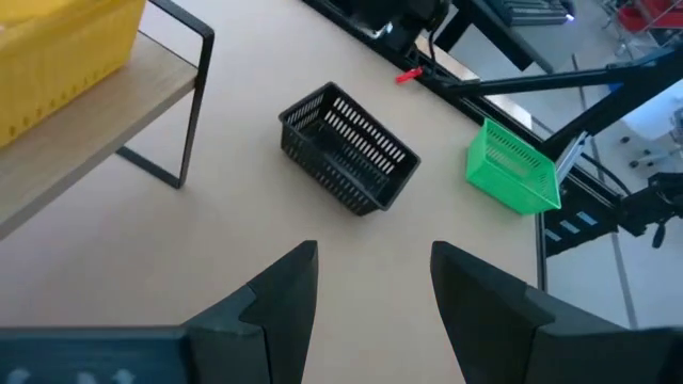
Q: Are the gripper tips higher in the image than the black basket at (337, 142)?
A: no
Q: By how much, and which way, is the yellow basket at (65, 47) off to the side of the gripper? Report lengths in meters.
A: left: 0.138 m
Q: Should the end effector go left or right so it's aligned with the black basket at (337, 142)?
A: left
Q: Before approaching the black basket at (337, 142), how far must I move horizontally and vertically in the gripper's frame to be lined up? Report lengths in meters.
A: left: 0.021 m, down: 0.037 m
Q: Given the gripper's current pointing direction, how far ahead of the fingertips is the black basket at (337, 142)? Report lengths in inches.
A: 14.7 in
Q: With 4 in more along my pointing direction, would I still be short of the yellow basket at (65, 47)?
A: no
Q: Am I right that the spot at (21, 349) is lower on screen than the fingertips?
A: yes
